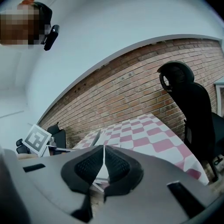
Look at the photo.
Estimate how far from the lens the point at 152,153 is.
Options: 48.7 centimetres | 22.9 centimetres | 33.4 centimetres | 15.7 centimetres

22.9 centimetres

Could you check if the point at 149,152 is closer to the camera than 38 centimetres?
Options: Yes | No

Yes

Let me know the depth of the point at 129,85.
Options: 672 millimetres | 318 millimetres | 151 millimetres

672 millimetres

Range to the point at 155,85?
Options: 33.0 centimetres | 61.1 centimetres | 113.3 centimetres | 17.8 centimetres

61.1 centimetres

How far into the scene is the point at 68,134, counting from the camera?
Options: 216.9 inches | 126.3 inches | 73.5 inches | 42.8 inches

42.8 inches

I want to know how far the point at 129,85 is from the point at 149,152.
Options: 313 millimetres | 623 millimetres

623 millimetres

